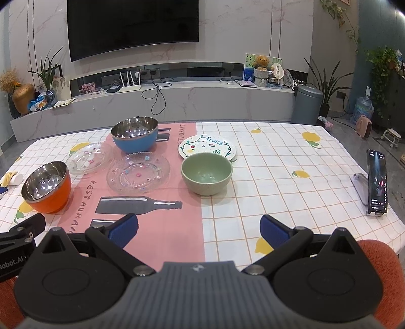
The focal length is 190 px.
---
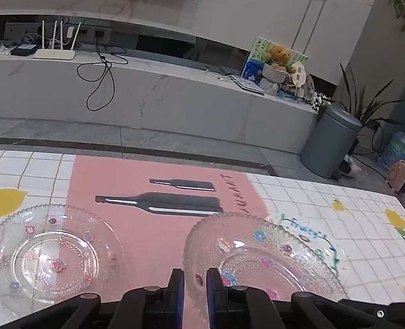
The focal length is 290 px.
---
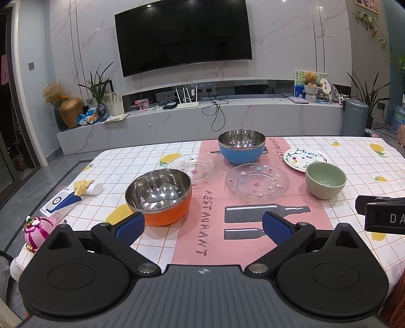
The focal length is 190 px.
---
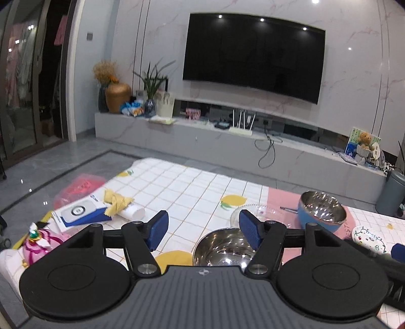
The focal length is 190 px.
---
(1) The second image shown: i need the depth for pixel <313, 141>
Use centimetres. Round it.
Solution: 167 cm
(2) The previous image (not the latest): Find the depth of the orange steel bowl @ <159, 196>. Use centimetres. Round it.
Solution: 37 cm
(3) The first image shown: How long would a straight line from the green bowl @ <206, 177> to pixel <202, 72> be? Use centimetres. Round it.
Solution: 153 cm
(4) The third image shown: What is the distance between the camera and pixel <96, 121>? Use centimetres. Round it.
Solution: 171 cm
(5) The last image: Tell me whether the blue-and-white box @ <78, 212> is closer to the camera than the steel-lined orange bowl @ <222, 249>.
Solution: No
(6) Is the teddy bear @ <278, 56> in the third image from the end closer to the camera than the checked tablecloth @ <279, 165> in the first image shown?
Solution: No
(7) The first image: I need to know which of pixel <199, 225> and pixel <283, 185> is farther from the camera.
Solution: Pixel <283, 185>
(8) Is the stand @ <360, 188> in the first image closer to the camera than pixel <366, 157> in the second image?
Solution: Yes
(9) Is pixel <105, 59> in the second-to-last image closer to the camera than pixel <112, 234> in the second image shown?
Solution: No
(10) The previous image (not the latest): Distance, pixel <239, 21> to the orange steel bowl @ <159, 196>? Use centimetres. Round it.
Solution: 162 cm
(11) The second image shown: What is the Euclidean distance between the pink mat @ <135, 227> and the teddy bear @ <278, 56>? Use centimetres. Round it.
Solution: 152 cm
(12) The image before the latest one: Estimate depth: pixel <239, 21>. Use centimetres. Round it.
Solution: 123 cm
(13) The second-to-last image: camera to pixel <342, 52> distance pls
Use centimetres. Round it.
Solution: 126 cm
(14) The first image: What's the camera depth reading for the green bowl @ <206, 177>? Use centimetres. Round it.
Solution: 40 cm
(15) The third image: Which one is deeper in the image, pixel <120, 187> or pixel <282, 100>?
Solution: Pixel <282, 100>
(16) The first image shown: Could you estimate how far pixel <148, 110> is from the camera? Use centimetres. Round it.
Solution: 152 cm
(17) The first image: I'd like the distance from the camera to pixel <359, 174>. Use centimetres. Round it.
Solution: 38 cm
